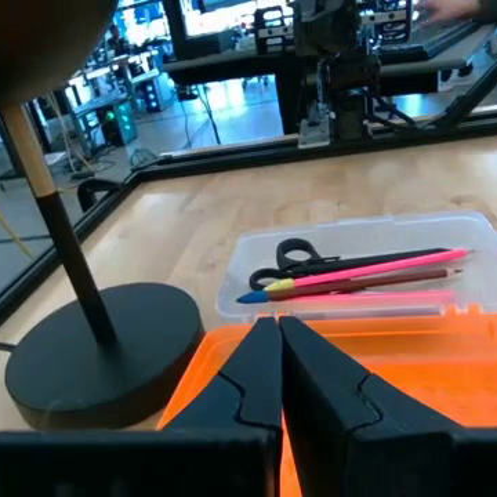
[request] What's the spacing between the jaw tips and the thin pink pencil at x=454, y=254, in centimetres?
[reply] 28.5
[request] Is the yellow marker rightward of where the gripper currently is? Answer yes or no.
[reply] Yes.
[request] Report the distance the yellow marker lies ahead of the fingertips along the gripper's heading. [centimetres]
[reply] 23.2
